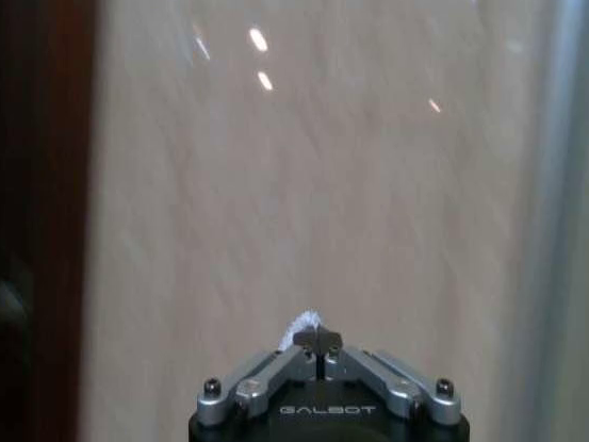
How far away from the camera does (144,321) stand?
1.399 ft

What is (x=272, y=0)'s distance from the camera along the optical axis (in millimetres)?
416

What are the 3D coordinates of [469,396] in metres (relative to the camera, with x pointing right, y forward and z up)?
(0.222, 0.430, -0.168)

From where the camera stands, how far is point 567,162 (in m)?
0.40

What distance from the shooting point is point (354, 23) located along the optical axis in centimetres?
41.7

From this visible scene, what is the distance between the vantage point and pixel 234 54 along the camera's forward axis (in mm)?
417

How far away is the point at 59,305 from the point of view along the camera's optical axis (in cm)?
42.0

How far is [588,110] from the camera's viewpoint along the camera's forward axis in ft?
1.32

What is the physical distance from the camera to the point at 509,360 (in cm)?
42.9

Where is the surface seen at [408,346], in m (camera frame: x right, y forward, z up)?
(0.143, 0.430, -0.119)

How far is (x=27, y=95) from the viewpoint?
439 millimetres

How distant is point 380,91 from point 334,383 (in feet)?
1.08

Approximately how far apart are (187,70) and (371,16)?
22.7 centimetres

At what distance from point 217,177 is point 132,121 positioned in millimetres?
114

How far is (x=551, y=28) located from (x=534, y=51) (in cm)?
2.7

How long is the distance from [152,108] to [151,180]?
0.215 feet

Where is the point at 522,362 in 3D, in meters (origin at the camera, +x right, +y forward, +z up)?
(0.285, 0.423, -0.133)

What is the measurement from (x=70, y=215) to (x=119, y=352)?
5.47 inches
